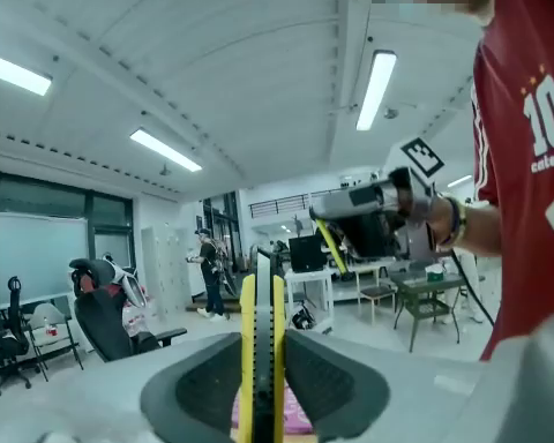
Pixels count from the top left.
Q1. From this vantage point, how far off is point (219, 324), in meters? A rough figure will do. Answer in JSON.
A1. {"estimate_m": 2.37}

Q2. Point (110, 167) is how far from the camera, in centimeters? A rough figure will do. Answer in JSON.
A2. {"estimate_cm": 218}

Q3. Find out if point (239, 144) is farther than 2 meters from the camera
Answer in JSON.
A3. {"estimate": true}

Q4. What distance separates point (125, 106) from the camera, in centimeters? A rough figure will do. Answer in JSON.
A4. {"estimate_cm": 134}

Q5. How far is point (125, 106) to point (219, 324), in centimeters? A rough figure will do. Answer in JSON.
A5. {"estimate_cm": 323}

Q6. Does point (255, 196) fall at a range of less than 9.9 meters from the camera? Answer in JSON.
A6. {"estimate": true}

